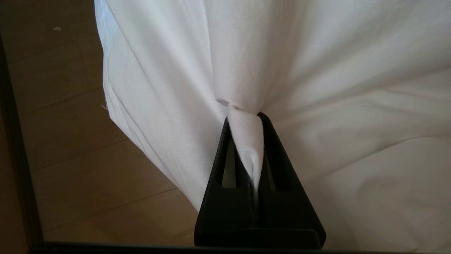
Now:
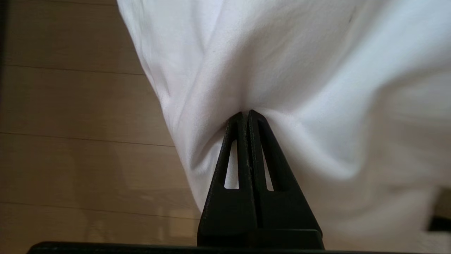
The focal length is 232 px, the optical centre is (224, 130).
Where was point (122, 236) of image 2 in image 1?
out of view
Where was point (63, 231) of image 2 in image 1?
out of view
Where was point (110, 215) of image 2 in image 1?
out of view
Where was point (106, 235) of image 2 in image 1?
out of view
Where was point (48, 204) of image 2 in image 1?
out of view
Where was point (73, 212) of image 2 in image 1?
out of view
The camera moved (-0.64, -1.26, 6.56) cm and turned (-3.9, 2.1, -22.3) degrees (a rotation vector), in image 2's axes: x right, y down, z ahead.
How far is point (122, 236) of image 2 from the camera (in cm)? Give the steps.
In image 1: out of view, so can't triangulate
Estimated depth ≈ 65.7 cm
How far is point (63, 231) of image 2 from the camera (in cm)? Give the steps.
In image 1: out of view, so can't triangulate
Estimated depth ≈ 66.3 cm
